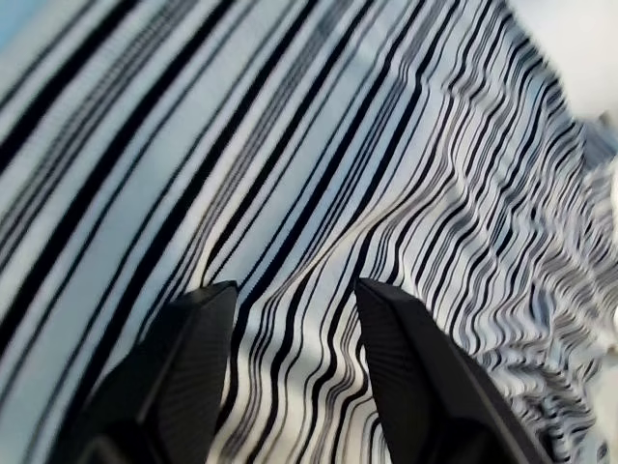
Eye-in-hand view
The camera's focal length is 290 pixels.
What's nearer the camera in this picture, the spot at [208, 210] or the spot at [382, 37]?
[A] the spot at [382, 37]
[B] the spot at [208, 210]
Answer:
B
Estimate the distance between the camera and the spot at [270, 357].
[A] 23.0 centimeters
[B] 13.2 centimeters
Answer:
B
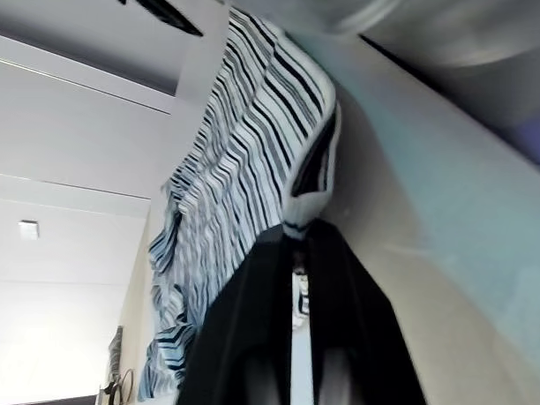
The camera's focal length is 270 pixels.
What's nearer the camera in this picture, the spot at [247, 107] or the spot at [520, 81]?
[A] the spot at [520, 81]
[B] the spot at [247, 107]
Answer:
A
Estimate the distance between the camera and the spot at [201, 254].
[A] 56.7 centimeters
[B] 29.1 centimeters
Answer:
B
